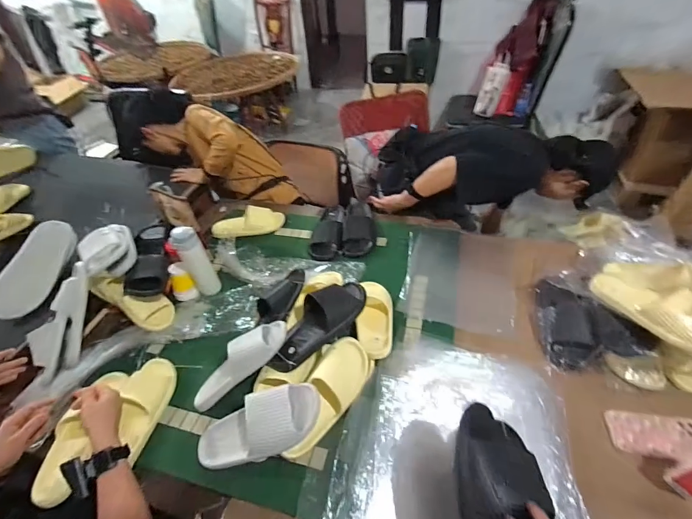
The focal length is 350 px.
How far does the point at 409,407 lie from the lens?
692 millimetres

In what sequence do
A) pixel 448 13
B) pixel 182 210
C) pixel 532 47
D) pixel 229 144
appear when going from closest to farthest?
pixel 182 210 < pixel 229 144 < pixel 532 47 < pixel 448 13

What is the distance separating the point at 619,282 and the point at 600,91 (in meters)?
1.52

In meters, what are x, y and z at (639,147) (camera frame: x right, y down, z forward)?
(1.438, -0.550, 1.692)

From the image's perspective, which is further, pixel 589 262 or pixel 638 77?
pixel 638 77

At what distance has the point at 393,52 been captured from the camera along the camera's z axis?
213.1 cm

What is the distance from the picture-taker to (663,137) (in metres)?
1.60

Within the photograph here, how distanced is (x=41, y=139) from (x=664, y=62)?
2847 mm

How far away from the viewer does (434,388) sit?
71.9cm

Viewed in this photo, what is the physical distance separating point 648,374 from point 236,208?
1291 mm

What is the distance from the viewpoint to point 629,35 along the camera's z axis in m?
1.62

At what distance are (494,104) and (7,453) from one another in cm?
223.1

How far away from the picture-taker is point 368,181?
1.55 meters

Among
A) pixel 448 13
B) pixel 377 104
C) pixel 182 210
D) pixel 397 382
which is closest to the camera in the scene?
pixel 397 382

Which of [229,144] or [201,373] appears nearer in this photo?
[201,373]

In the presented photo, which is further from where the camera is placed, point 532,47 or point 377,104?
point 532,47

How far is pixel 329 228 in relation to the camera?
3.564ft

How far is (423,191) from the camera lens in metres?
1.03

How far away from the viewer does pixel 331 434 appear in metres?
0.70

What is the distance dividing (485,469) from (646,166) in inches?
75.12

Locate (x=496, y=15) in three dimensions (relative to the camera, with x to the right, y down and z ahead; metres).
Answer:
(0.785, -1.276, 1.808)

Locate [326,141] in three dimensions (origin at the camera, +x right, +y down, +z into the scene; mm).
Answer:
(-153, -939, 2755)

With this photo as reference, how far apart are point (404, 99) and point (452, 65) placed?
0.84 metres
